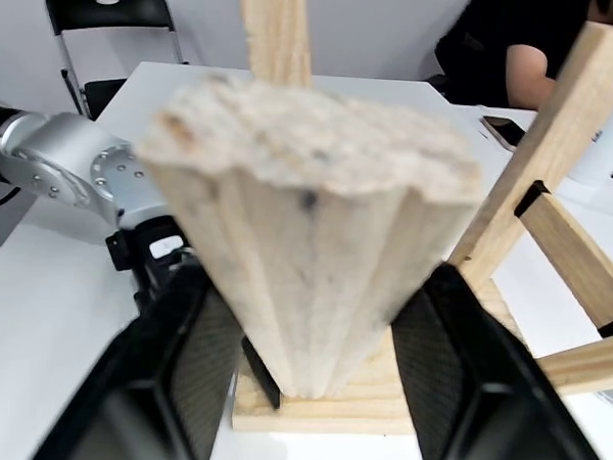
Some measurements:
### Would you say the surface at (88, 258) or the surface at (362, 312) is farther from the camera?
the surface at (88, 258)

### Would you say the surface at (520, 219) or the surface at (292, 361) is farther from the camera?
the surface at (520, 219)

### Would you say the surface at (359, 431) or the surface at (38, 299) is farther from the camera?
the surface at (38, 299)

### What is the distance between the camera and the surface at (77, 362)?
22 cm

